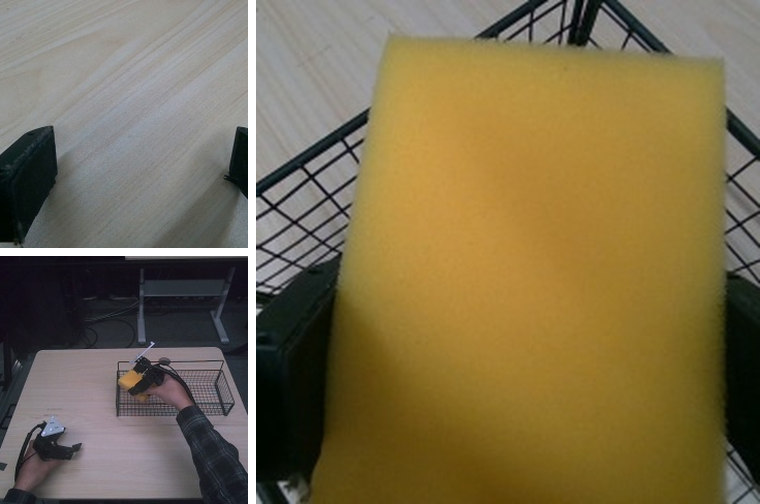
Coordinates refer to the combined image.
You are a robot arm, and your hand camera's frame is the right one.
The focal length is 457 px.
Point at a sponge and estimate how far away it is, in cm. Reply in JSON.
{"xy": [530, 284], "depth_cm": 8.0}
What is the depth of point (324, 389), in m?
0.079
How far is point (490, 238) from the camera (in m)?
0.081
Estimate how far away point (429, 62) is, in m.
0.088
